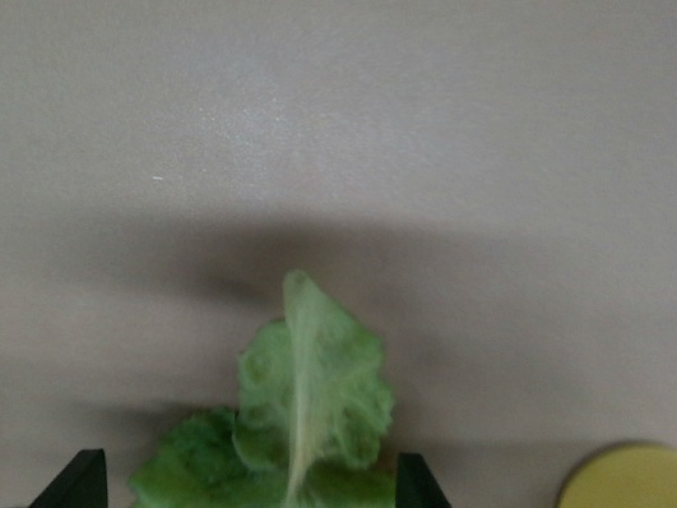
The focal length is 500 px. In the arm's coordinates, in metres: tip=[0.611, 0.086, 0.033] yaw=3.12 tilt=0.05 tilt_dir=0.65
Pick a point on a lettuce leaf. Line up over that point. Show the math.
Lettuce leaf: at (286, 488)
Where the gripper would land: (261, 435)
Offset right in the image ≈ 0.009 m
Offset up in the image ≈ -0.020 m
Image right, in the arm's axes = (cos(yaw), sin(yaw)) = (cos(3.12), sin(3.12)) = (-1.000, 0.022)
Image up, in the arm's axes = (-sin(yaw), cos(yaw)) = (-0.022, -1.000)
Move = offset right * image right + offset up * image up = 0.009 * (-1.000, 0.022) + (-0.020) * (-0.022, -1.000) = (-0.009, 0.020) m
New position = tip + move = (0.611, 0.086) + (-0.009, 0.020) = (0.602, 0.106) m
Length of the move = sqrt((-0.009)^2 + 0.020^2) = 0.022 m
Lined up already (within 0.02 m)? 0.022 >= 0.02, so no
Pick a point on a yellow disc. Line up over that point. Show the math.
Yellow disc: at (624, 500)
Where the gripper would land: (261, 435)
Offset right in the image ≈ 0.145 m
Offset up in the image ≈ -0.033 m
Image right, in the arm's axes = (cos(yaw), sin(yaw)) = (cos(3.12), sin(3.12)) = (-1.000, 0.022)
Image up, in the arm's axes = (-sin(yaw), cos(yaw)) = (-0.022, -1.000)
Move = offset right * image right + offset up * image up = 0.145 * (-1.000, 0.022) + (-0.033) * (-0.022, -1.000) = (-0.144, 0.036) m
New position = tip + move = (0.611, 0.086) + (-0.144, 0.036) = (0.467, 0.122) m
Length of the move = sqrt((-0.144)^2 + 0.036^2) = 0.148 m
Lined up already (within 0.02 m)? 0.148 >= 0.02, so no
